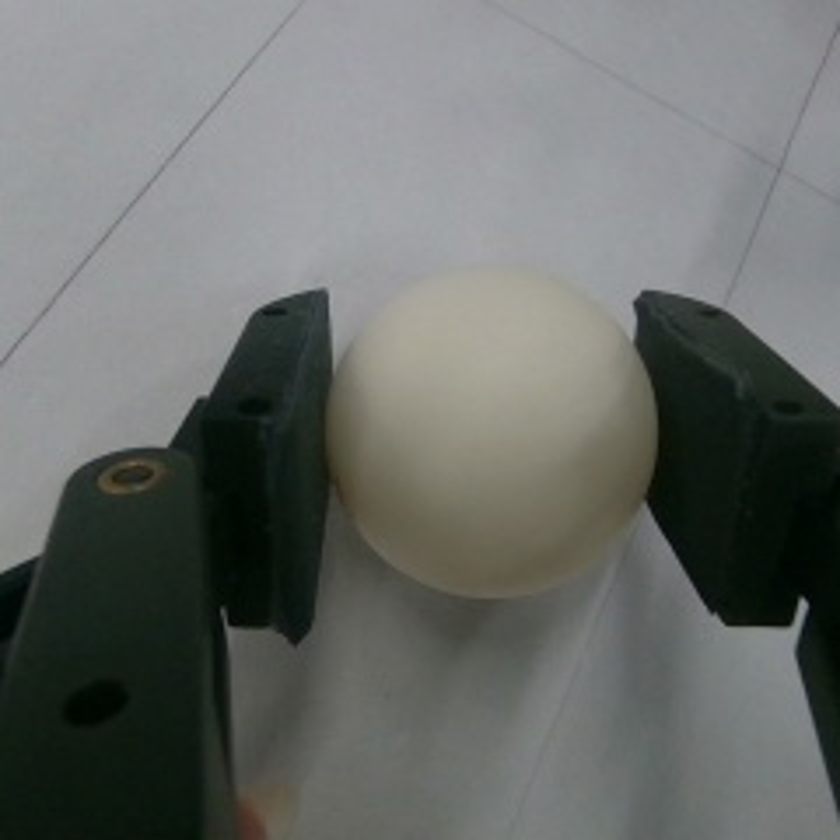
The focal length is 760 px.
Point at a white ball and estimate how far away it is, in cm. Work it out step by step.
Pixel: (488, 428)
Opposite edges: (327, 434), (656, 434)
Size in the image = 656 - 327 = 329 px
Real size ≈ 4.1 cm
Depth = focal length × real size / size in the image = 760 × 4.1 / 329 = 9.5 cm
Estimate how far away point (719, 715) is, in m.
0.11
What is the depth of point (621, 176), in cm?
13.8
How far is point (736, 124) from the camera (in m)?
0.15
